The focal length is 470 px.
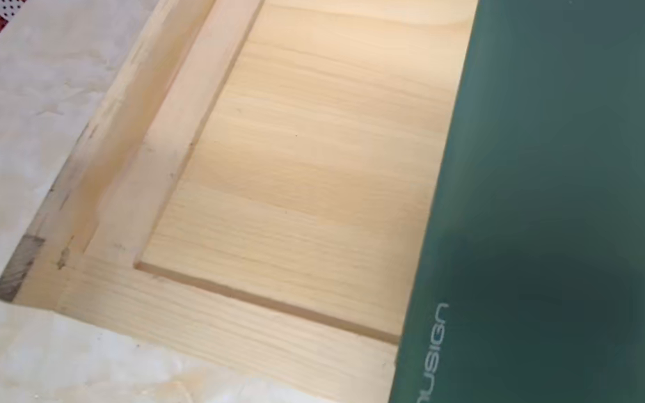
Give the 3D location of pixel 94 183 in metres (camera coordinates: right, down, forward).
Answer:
(-0.079, -0.007, 0.201)

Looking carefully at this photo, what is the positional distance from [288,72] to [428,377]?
131 mm

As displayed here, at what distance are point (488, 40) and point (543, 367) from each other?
10.6 centimetres

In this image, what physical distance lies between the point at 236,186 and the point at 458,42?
104 mm

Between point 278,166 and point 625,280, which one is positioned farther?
point 278,166

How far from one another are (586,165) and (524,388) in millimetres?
66

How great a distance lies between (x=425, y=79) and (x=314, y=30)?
0.181 feet

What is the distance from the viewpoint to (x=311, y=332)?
164mm

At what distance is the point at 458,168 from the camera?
147 mm

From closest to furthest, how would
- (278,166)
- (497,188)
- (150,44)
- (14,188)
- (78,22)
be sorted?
(497,188) < (278,166) < (150,44) < (14,188) < (78,22)

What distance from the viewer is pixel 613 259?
0.397 feet

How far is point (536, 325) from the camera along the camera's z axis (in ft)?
0.401

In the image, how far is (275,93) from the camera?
0.671 feet

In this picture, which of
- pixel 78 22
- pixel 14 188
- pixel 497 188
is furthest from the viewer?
pixel 78 22

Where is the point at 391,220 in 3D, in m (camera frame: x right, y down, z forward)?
(0.026, 0.007, 0.171)

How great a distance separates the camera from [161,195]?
0.655ft

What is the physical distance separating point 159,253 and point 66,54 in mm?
441

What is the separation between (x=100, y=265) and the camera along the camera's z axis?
0.633 ft

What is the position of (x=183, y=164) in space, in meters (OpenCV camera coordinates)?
(-0.050, -0.014, 0.203)

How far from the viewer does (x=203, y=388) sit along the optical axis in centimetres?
39.6

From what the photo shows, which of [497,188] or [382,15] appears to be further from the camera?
[382,15]

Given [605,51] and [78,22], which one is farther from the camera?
[78,22]

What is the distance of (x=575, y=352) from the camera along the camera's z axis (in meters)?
0.117
